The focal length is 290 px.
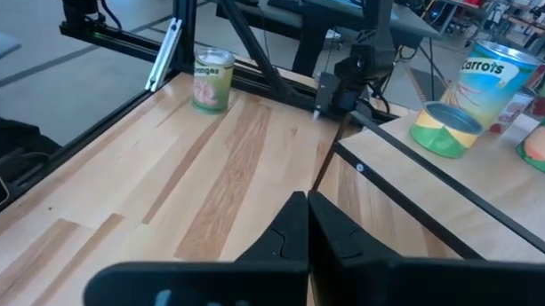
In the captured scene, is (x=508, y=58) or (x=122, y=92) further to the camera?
(x=122, y=92)

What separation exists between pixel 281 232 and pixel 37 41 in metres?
2.94

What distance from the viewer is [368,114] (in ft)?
2.02

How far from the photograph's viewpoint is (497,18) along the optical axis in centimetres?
428.6

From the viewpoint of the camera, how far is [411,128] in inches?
13.11

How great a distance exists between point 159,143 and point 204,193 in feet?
0.40

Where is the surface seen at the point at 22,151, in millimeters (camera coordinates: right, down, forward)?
(-284, -2, 326)

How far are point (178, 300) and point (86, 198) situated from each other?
370mm

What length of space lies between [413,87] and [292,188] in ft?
10.18

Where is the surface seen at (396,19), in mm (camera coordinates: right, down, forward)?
(405, -437, 945)

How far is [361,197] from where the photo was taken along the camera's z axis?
449 mm

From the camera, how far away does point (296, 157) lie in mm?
491

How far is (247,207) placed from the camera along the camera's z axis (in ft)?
1.26

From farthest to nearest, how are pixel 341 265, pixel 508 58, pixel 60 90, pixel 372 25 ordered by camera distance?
pixel 60 90, pixel 372 25, pixel 508 58, pixel 341 265

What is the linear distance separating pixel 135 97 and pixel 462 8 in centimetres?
543.6

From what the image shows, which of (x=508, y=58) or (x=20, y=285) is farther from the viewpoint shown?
(x=508, y=58)

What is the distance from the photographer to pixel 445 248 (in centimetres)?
40.3

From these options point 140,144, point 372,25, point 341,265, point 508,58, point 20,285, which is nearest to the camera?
point 341,265

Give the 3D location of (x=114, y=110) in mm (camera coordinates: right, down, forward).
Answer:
(-262, -71, 477)

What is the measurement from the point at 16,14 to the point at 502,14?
592.1 centimetres

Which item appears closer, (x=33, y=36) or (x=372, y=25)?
(x=372, y=25)

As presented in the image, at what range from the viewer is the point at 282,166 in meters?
0.47

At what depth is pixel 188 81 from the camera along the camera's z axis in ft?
2.01
